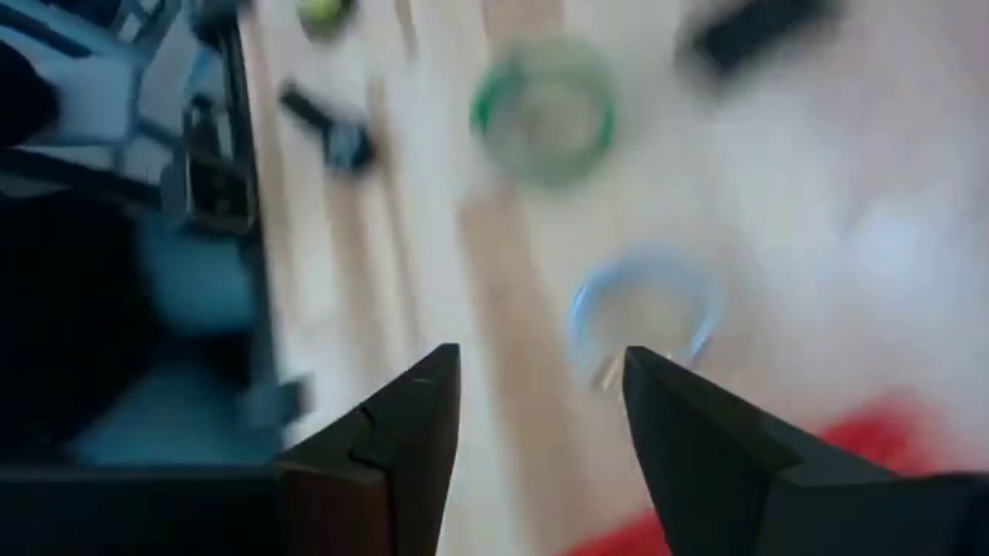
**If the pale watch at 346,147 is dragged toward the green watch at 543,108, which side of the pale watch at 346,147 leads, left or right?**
right

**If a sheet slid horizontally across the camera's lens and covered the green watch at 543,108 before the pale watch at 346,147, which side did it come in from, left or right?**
right

